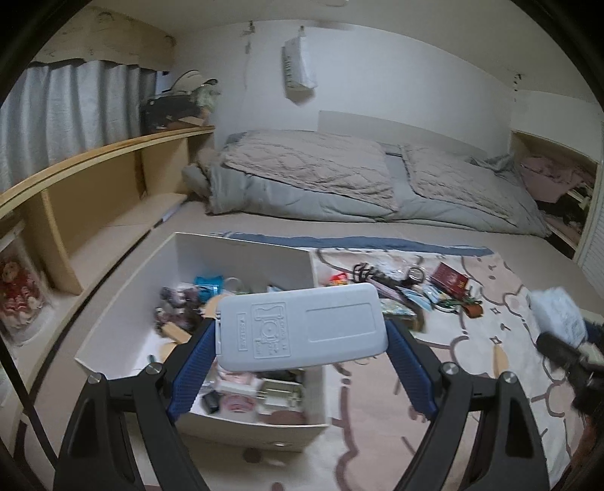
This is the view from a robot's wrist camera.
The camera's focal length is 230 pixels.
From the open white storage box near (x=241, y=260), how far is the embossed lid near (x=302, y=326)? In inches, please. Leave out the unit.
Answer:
13.2
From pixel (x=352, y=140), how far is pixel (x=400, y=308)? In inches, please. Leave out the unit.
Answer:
35.8
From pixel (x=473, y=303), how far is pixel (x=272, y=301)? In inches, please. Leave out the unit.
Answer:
20.6
